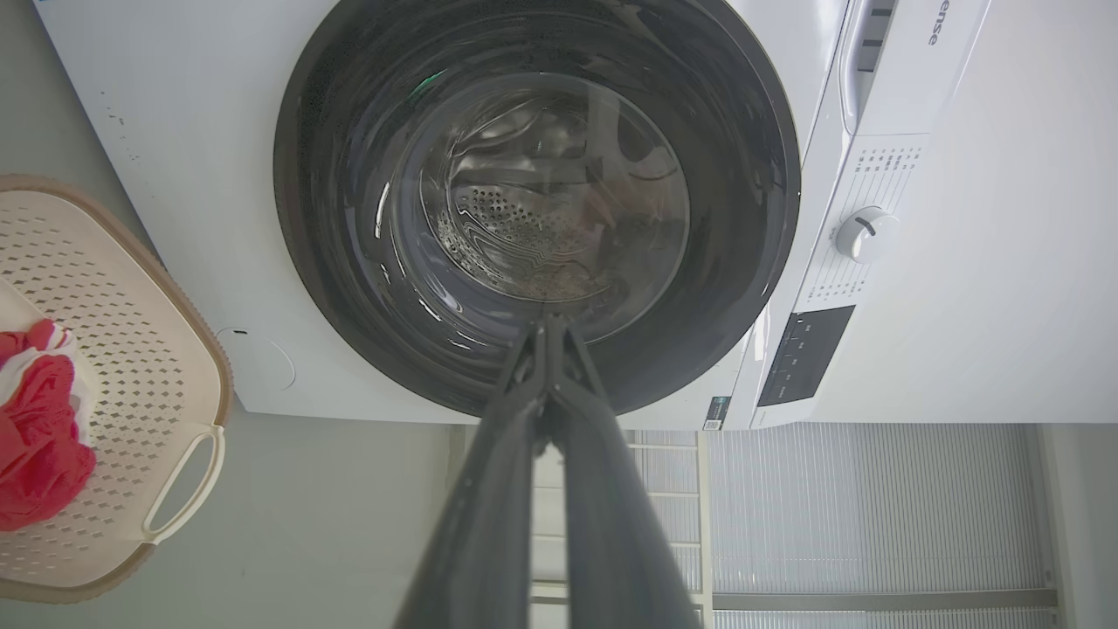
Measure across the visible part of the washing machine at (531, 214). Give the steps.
Physical size ~ 82.7 cm
Endpoints: (139, 214), (901, 214)
Size in pixels = 901 - 139 = 762 px
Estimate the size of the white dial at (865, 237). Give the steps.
Physical size ~ 5.7 cm
Endpoints: (852, 259), (882, 209)
Size in pixels = sqrt((882 - 852)**2 + (259 - 209)**2) = 58 px
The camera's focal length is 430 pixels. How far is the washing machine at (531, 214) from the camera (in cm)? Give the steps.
Distance from the camera = focal length * physical size / size in pixels = 430 * 82.7 / 762 = 46.7 cm
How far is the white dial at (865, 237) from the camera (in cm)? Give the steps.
Distance from the camera = focal length * physical size / size in pixels = 430 * 5.7 / 58 = 42.3 cm
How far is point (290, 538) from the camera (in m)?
0.789
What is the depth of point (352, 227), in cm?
43.3
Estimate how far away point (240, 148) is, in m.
0.415
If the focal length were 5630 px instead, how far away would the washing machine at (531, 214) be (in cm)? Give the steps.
Distance from the camera = focal length * physical size / size in pixels = 5630 * 82.7 / 762 = 611.0 cm
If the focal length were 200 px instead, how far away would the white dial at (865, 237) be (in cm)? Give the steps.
Distance from the camera = focal length * physical size / size in pixels = 200 * 5.7 / 58 = 19.7 cm
